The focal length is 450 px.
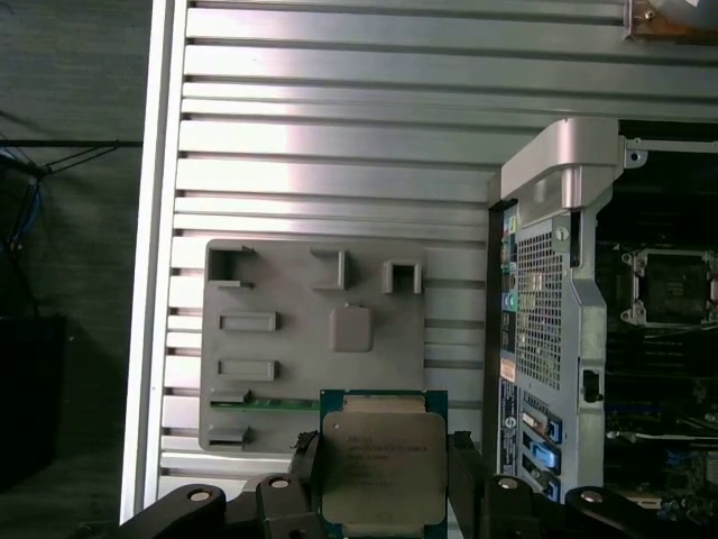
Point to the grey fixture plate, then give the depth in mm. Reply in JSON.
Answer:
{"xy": [303, 370], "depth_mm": 435}

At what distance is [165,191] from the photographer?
17.76 inches

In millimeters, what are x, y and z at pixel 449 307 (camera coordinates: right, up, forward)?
(92, -33, 444)

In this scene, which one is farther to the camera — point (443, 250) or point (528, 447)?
point (443, 250)

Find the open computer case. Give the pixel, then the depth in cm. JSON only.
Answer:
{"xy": [549, 281], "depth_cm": 32.3}

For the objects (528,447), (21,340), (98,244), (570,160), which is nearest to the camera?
(570,160)

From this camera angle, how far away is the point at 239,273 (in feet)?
1.45

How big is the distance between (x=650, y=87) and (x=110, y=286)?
133.3cm

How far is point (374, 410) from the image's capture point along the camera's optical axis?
154 millimetres

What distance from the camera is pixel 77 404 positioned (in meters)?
1.26

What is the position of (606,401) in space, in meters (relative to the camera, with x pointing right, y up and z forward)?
(0.236, -0.120, 0.417)

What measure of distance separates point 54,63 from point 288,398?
144.5 centimetres

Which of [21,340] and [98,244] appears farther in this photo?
[98,244]

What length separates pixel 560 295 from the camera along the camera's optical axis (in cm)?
30.2

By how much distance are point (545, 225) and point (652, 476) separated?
0.28m

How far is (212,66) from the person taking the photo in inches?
18.04

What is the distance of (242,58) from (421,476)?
446 mm

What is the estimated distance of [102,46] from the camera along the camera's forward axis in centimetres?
132.8

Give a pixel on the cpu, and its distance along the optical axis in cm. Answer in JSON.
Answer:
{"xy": [381, 455], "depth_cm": 15.1}

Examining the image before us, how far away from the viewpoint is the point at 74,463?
4.093ft
